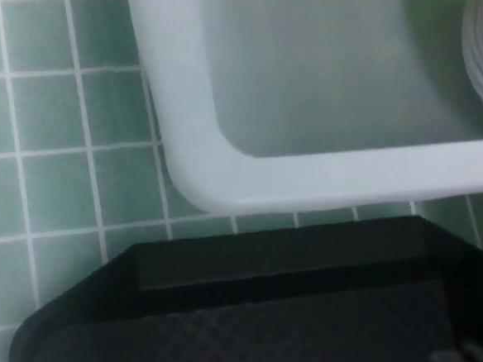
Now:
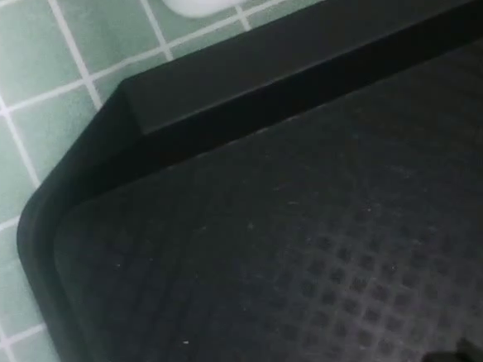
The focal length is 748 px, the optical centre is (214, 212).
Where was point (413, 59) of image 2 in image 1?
[350, 284]
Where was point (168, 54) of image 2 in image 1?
[168, 228]
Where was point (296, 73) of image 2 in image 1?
[264, 274]
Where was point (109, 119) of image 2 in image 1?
[114, 270]
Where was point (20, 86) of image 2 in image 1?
[46, 219]
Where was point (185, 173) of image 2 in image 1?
[156, 324]
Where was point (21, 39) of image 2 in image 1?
[58, 183]
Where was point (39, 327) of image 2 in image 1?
out of view
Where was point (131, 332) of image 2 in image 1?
out of view
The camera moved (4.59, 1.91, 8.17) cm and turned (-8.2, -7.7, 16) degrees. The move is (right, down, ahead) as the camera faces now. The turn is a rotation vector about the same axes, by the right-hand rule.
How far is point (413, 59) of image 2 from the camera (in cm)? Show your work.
Match in image 1: (350, 284)
Lens distortion: small
Without the rotation = (350, 284) rotated by (8.2, 7.7, -16) degrees = (456, 123)
Disparity in y = 123 - 59 = 64 px
Pixels from centre = 123 - 212 = -89 px
Depth = (focal length × move down - pixels from centre × move ahead) / disparity = (748 × 1.91 - (-89) × 8.17) / 64 = (1428.68 - (-727.13)) / 64 = 2155.81 / 64 = 33.7 cm
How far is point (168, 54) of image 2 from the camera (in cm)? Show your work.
Match in image 1: (168, 228)
Lens distortion: small
Without the rotation = (168, 228) rotated by (8.2, 7.7, -16) degrees = (259, 120)
Disparity in x = 259 - 168 = 91 px
Pixels from centre = 259 - 214 = 45 px
Depth = (focal length × move right - pixels from centre × move ahead) / disparity = (748 × 4.59 - 45 × 8.17) / 91 = (3433.32 - 367.65) / 91 = 3065.67 / 91 = 33.7 cm
